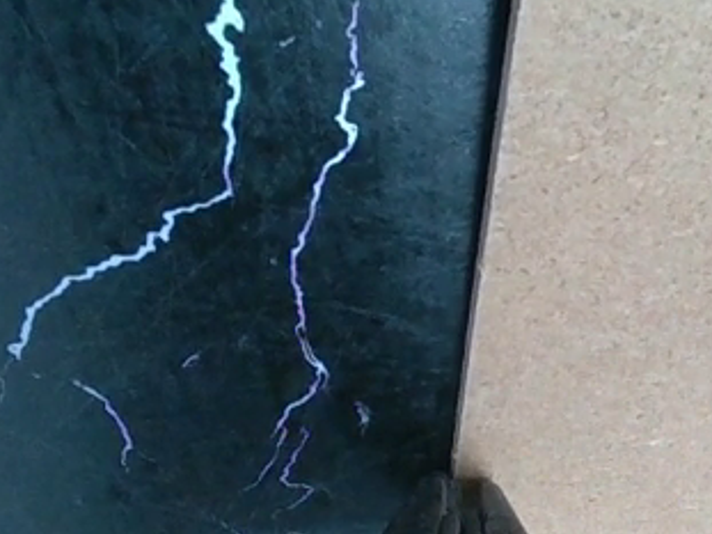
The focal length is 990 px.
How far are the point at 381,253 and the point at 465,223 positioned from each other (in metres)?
0.010

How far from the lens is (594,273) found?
122mm

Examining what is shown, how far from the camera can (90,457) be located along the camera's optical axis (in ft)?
0.423

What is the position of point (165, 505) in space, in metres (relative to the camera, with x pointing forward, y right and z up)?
(0.136, -0.026, -0.033)

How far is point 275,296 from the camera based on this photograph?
0.388 ft

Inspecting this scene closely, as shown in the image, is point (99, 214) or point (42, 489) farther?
point (42, 489)

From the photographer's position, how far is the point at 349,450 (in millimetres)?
136

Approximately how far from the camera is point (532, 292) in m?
0.123

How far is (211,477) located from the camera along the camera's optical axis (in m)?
0.135

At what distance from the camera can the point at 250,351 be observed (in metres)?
0.123

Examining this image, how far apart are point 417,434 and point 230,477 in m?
0.026

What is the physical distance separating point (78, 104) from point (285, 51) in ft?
0.067

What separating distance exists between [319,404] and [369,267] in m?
0.022

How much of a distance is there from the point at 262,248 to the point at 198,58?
23mm

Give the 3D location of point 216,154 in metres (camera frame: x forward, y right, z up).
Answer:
(0.106, -0.014, 0.011)

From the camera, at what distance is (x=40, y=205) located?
4.19 inches

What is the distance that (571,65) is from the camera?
105 mm

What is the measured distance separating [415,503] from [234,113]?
0.055 m

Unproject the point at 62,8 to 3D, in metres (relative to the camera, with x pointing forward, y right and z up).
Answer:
(0.095, -0.026, 0.023)
